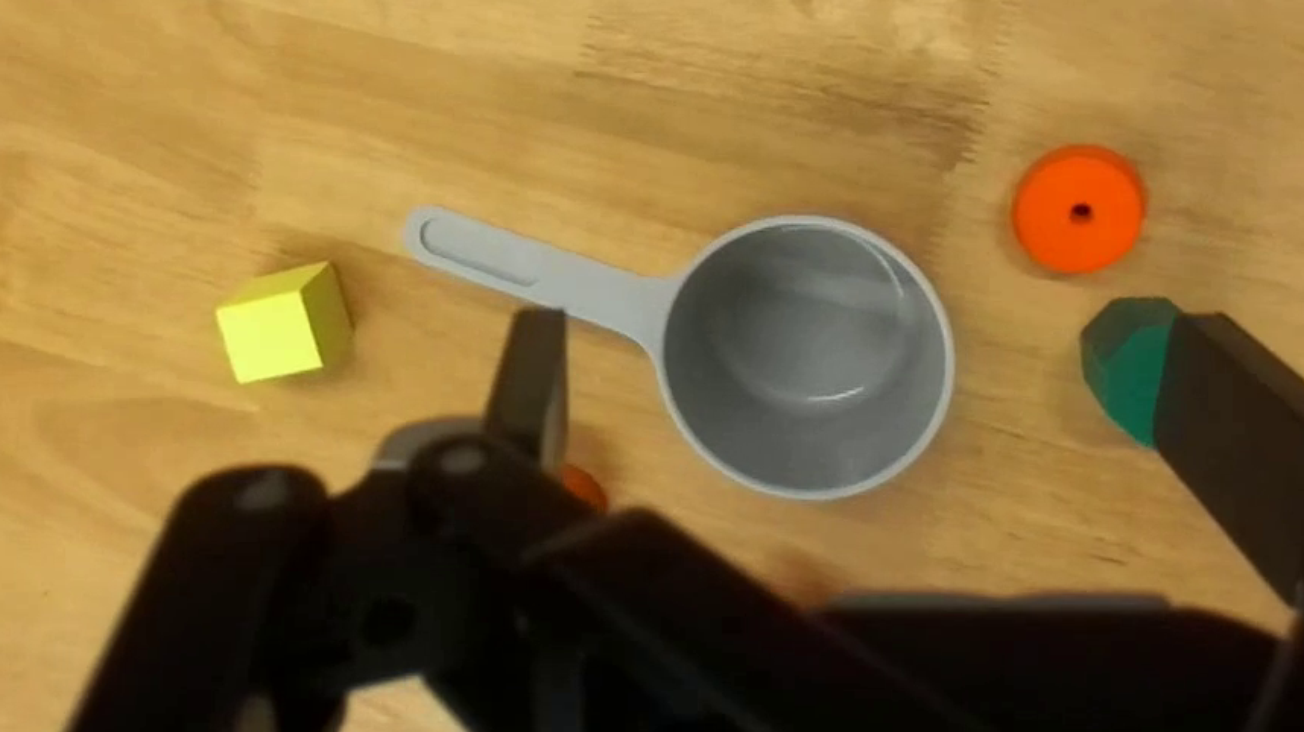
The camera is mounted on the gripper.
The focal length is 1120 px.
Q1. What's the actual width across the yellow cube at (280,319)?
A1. 42 mm

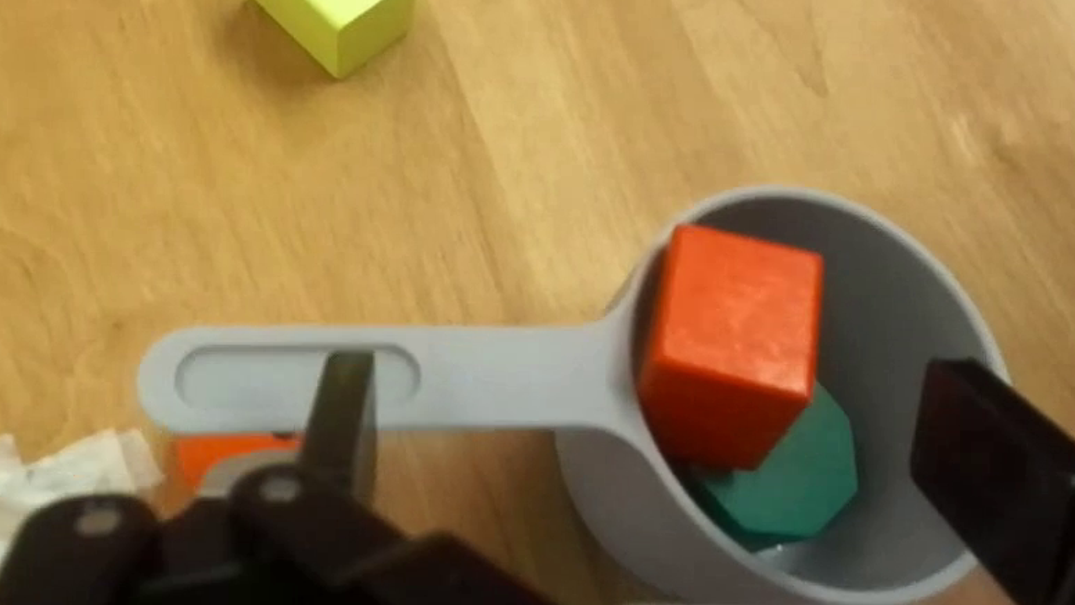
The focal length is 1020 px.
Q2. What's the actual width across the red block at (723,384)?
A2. 29 mm

